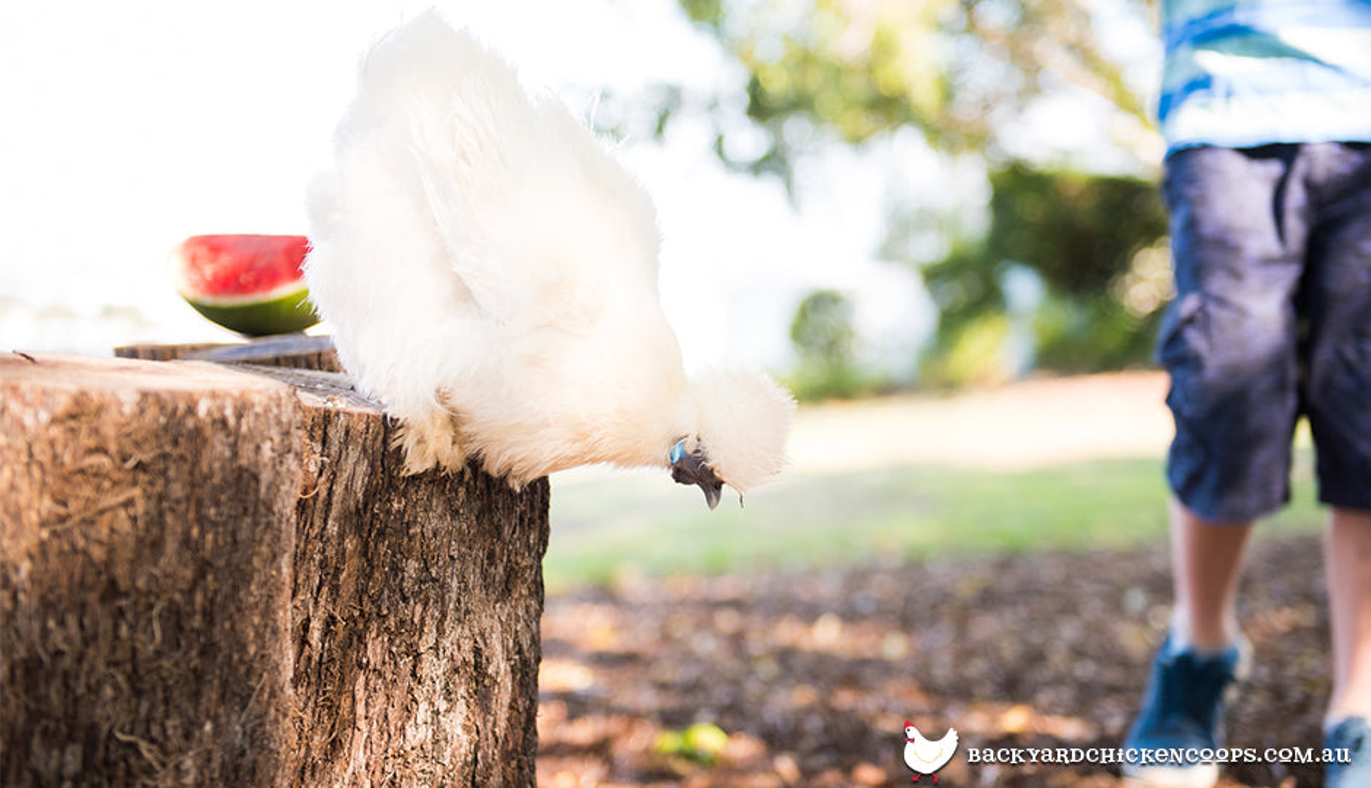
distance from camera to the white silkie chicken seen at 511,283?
about 817 mm
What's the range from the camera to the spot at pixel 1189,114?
about 1153 mm
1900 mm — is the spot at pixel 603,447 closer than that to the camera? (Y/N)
Y
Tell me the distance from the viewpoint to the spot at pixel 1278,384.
about 1127 mm
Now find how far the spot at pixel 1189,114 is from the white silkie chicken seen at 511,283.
about 692 mm
